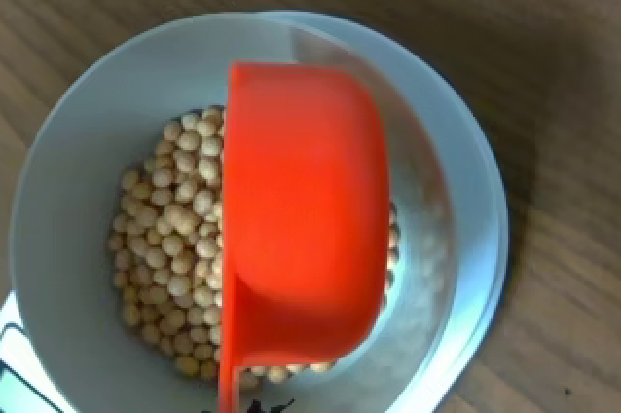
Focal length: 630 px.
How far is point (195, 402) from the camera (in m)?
0.195
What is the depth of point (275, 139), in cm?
10.7
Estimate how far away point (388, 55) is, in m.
0.192
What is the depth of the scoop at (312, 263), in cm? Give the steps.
True span ≈ 2.8 cm
Opposite edges: (224, 262), (384, 265)
Span in pixels = sqrt((384 - 224)^2 + (265 - 262)^2) = 160 px
Depth = focal length * true span / span in pixels = 630 * 2.8 / 160 = 11.0 cm
